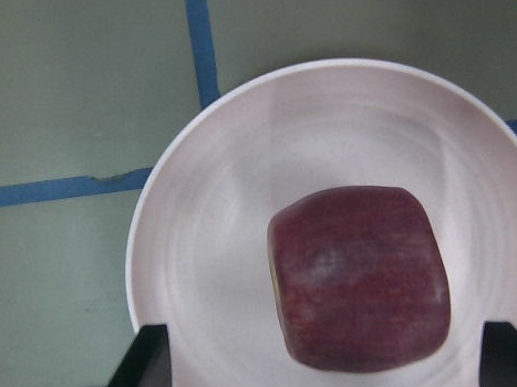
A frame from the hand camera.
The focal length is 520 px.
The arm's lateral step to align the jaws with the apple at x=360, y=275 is 13 millimetres right.
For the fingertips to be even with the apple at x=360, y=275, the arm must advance 17 millimetres.
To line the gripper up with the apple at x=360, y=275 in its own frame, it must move 15 millimetres up.
